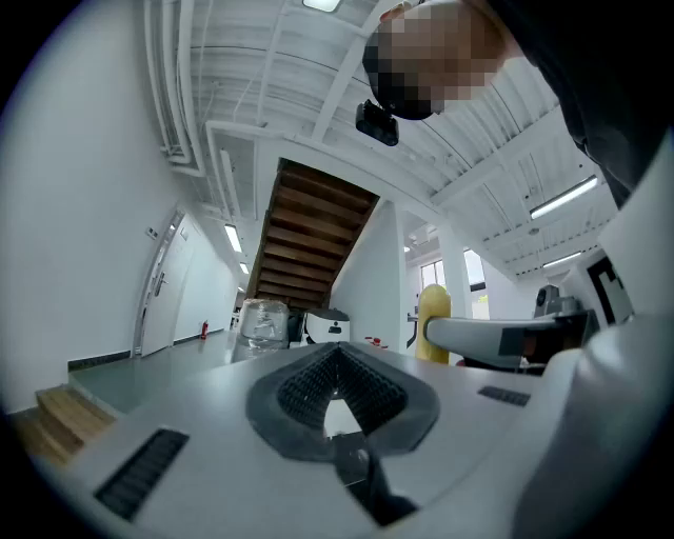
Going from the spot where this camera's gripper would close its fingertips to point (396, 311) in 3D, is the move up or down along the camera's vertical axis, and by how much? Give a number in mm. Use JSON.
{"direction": "down", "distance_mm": 364}

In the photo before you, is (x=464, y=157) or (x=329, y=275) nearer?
(x=464, y=157)

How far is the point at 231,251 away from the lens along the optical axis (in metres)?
3.816

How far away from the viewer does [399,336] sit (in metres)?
1.283

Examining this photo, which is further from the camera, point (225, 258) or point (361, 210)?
point (225, 258)

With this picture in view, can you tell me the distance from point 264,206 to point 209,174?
863mm

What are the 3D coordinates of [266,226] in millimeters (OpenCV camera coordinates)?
(-915, -511, 1940)

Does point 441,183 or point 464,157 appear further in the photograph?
point 441,183

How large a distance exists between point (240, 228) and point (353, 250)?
2.392 meters

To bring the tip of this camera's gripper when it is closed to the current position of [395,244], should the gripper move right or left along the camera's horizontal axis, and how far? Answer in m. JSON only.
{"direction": "right", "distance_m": 0.615}

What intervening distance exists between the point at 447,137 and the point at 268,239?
2476 millimetres

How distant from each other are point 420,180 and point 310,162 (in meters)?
1.376

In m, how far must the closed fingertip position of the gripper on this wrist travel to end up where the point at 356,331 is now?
1.908

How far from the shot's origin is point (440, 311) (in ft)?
0.452

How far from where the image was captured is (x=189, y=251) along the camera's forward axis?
2.076 m

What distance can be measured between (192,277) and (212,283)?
1059 mm

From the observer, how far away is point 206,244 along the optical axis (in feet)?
8.649

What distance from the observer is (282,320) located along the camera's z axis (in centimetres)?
163.9

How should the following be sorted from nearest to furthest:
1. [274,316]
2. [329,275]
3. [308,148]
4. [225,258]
[308,148]
[274,316]
[329,275]
[225,258]

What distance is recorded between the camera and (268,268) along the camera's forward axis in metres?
2.464

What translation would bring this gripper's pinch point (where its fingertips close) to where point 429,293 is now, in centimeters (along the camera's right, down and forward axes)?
(8.6, -2.6, 3.9)

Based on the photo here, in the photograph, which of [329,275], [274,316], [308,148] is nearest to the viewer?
[308,148]

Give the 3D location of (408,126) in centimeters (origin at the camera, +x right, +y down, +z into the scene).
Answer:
(66.7, -131.8, 114.3)

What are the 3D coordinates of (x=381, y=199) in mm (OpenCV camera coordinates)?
(577, -870, 1946)

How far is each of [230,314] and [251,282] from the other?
282.7cm

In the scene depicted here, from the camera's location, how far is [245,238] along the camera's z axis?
337.7 cm

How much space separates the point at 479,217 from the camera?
2.046 m
